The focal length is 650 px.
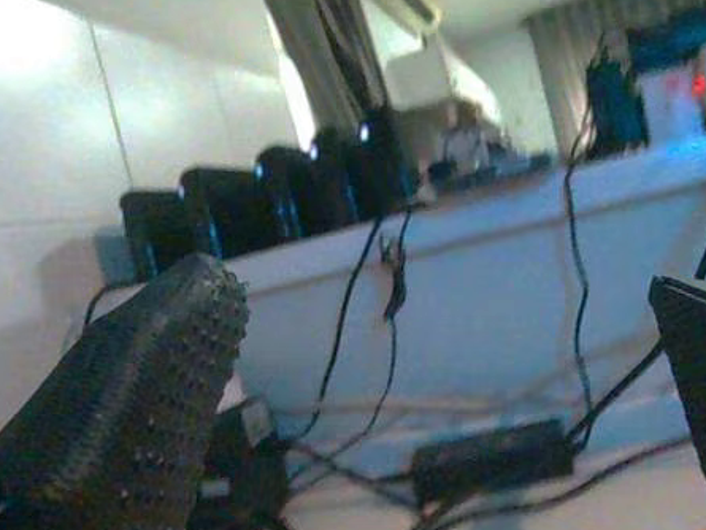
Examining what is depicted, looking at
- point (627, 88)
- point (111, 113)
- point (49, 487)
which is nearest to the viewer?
point (49, 487)

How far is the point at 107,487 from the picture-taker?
6.6 centimetres

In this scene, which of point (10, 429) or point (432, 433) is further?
point (432, 433)

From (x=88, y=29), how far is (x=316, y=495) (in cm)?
65.7

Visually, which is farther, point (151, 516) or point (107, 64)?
point (107, 64)

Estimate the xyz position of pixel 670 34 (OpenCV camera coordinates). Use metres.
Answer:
(0.271, -0.198, 0.526)

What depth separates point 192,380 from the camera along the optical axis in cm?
8.6

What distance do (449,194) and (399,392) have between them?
0.197 m

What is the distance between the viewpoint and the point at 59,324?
71.0 centimetres

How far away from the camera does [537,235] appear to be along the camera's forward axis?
1.724 ft

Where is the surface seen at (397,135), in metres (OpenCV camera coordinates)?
(0.042, -0.127, 0.622)

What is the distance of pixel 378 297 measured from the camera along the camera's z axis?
59.0 centimetres

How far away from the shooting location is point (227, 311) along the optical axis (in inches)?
4.01

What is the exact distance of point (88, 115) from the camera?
81.1cm

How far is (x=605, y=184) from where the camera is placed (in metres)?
0.496

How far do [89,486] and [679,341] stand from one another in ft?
0.264

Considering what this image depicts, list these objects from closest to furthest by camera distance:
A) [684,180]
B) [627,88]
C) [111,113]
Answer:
1. [684,180]
2. [627,88]
3. [111,113]

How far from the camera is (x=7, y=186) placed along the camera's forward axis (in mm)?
685

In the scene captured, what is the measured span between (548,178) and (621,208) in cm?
6.3

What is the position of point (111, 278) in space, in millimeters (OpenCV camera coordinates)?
(-290, 16, 788)

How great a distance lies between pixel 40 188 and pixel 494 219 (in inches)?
19.77

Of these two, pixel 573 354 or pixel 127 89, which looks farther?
pixel 127 89
